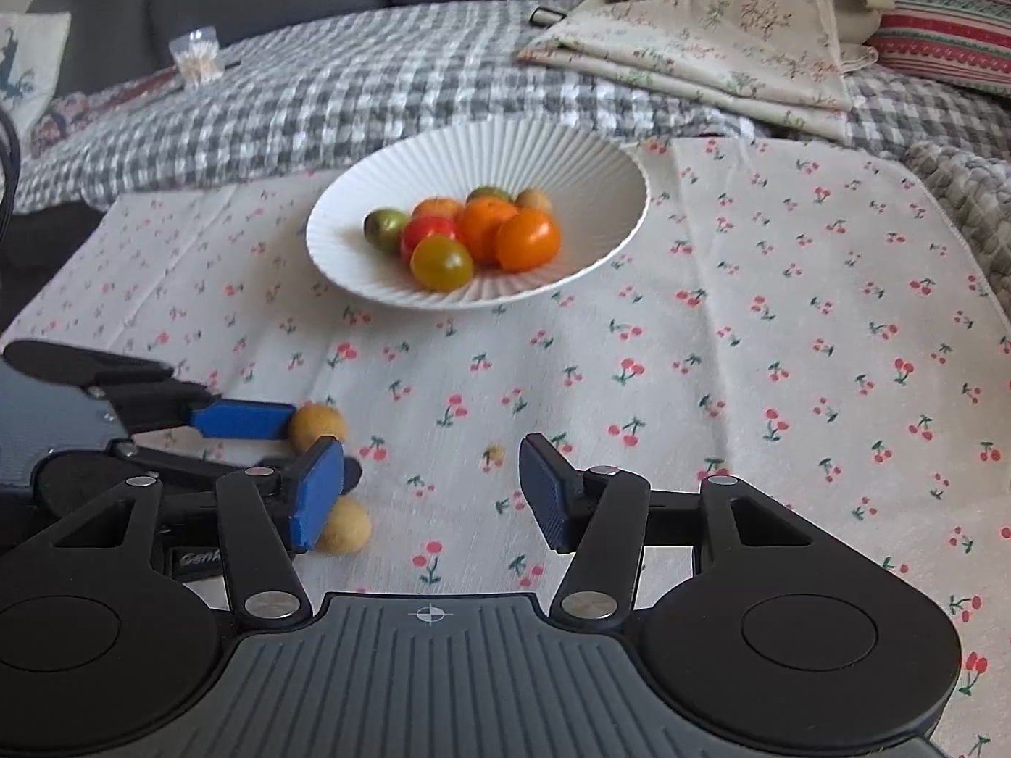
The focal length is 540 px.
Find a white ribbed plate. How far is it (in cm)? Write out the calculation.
Position in the image: (598, 190)
Edges: (307, 246), (647, 183)
Apparent size = sqrt((647 - 307)^2 + (246 - 183)^2) = 346 px
Actual size: about 20.8 cm
Distance = focal length * actual size / apparent size = 540 * 20.8 / 346 = 32.5 cm
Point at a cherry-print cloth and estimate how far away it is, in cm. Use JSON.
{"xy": [795, 327], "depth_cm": 24.3}
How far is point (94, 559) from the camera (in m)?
0.058
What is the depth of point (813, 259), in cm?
27.1
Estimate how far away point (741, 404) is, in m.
0.220
